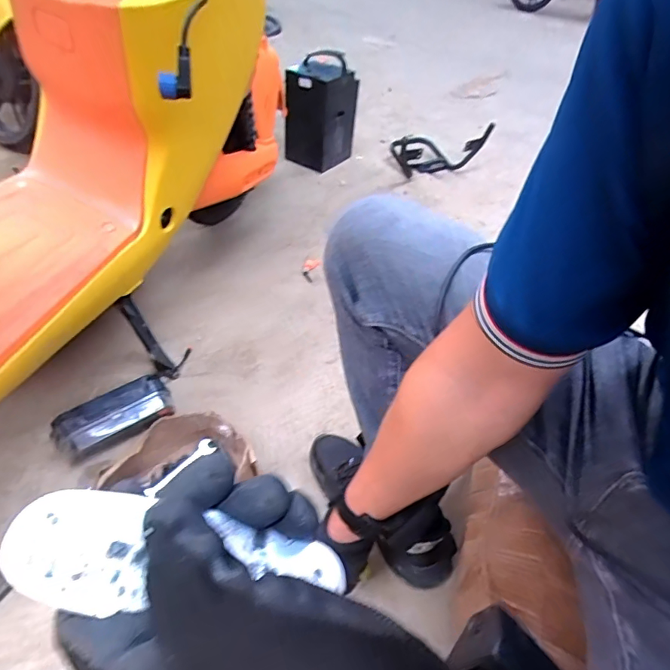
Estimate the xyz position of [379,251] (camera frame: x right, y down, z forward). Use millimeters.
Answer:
(41, -78, 435)

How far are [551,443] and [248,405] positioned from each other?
0.55 metres

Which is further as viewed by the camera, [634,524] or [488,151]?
[488,151]

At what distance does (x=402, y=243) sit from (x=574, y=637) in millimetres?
394

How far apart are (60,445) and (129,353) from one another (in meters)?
0.26

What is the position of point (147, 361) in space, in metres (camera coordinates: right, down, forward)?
(-0.370, 0.053, 0.881)

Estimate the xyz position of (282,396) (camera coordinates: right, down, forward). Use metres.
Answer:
(-0.099, 0.118, 0.851)

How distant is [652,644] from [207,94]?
84.0cm

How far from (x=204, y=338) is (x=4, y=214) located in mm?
392

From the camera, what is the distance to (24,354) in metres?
0.59

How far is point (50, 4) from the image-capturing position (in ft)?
1.90

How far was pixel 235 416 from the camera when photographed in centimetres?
79.5

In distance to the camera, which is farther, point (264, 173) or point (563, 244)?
point (264, 173)

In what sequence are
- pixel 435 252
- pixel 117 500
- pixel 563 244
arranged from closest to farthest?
pixel 117 500
pixel 563 244
pixel 435 252

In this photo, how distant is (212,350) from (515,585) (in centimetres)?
66.9

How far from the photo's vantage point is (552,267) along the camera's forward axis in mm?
257

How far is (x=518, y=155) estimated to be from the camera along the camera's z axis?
166.4 cm

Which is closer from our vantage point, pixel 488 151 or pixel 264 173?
pixel 264 173

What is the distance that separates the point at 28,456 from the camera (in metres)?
0.73

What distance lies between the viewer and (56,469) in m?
0.70

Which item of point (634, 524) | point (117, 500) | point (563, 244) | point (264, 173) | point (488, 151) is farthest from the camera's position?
point (488, 151)

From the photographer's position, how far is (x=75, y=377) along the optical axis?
2.778 ft

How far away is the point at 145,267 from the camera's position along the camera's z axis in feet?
2.63
